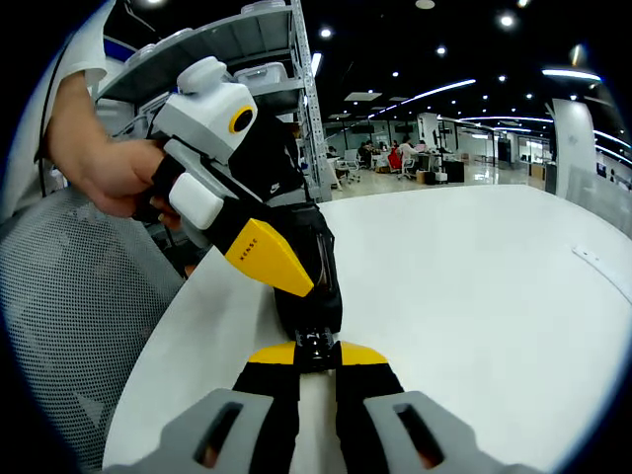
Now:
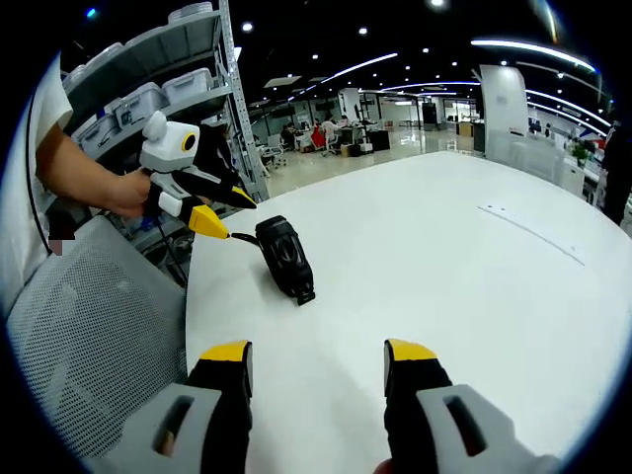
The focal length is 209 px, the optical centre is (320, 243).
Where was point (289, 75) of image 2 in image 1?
[370, 91]
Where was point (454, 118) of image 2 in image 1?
[527, 157]
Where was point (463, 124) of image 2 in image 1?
[536, 166]
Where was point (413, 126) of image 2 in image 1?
[487, 162]
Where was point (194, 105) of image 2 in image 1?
[264, 94]
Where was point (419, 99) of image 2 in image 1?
[495, 133]
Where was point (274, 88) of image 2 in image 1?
[354, 102]
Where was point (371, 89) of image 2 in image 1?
[450, 117]
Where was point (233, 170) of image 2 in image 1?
[298, 170]
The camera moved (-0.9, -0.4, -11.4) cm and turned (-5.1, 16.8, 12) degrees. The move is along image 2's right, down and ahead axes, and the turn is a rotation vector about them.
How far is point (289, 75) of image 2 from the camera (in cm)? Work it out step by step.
Match in image 1: (370, 91)
Lens distortion: too large to triangulate
Estimated depth ≈ 405.0 cm
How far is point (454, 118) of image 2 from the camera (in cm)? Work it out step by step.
Match in image 1: (527, 157)
Lens distortion: too large to triangulate
Estimated depth ≈ 440.5 cm
